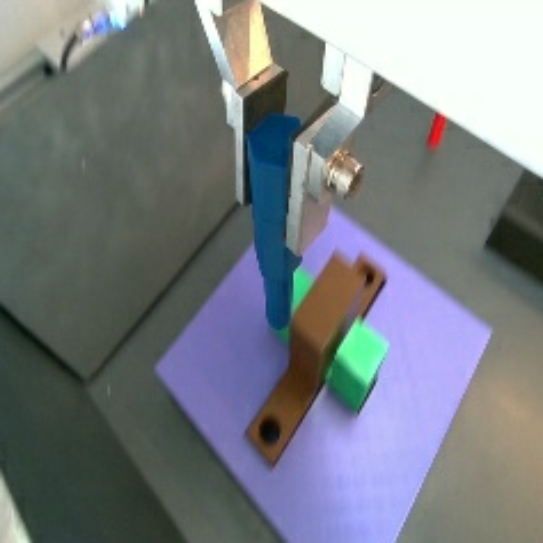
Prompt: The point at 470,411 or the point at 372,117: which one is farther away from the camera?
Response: The point at 372,117.

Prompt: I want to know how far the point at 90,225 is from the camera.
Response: 15.2 inches.

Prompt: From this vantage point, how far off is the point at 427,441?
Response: 12.0 inches.

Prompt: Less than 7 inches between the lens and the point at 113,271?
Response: No.

